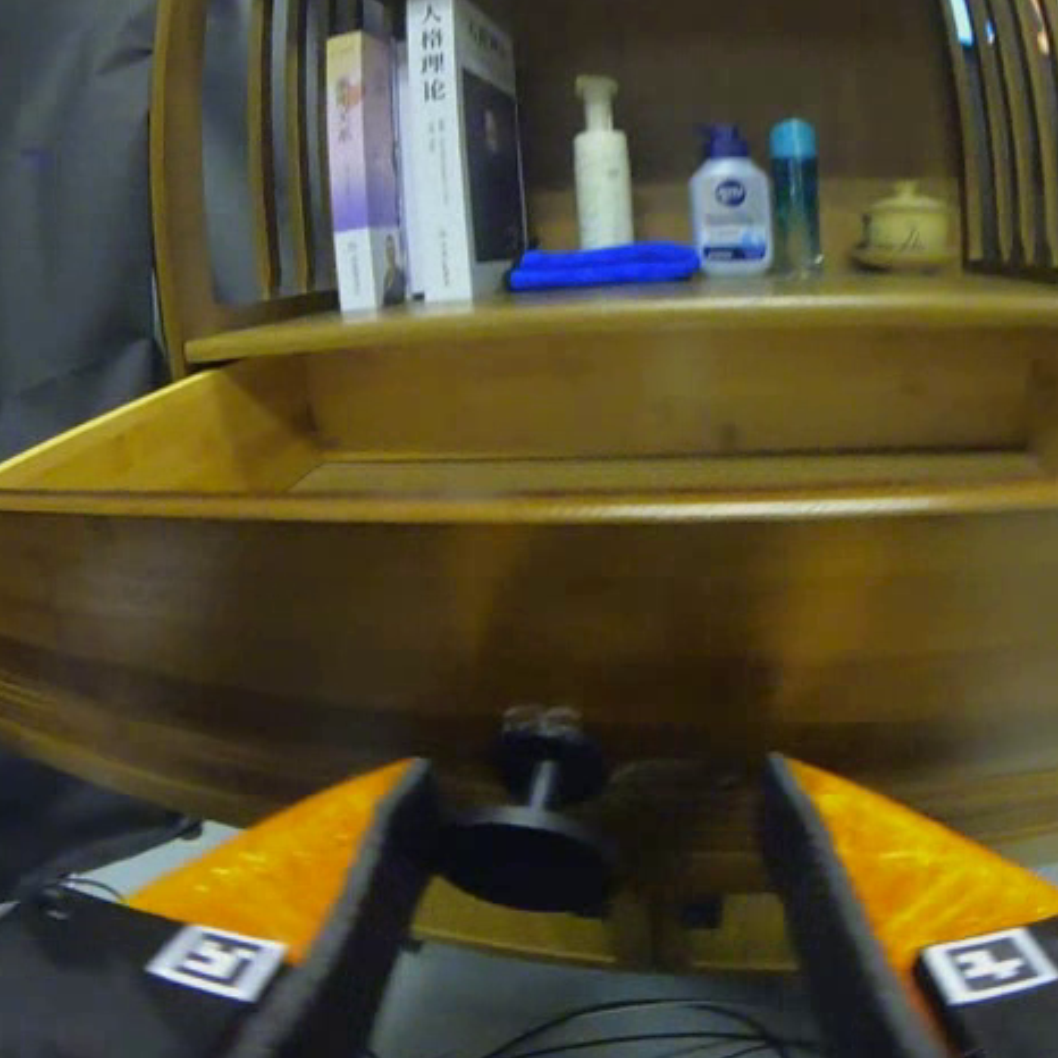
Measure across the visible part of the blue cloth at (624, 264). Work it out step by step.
Actual size ≈ 13.8 cm
Opposite edges: (506, 273), (701, 259)
Size in pixels = sqrt((701 - 506)^2 + (273 - 259)^2) = 196 px
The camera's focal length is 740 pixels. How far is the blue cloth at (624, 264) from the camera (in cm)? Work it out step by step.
Distance = focal length * actual size / size in pixels = 740 * 13.8 / 196 = 52.1 cm
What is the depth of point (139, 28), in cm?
70.1
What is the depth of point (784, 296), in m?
0.328
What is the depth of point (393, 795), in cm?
12.3
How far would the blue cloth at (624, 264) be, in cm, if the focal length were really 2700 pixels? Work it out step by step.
Distance = focal length * actual size / size in pixels = 2700 * 13.8 / 196 = 190.1 cm
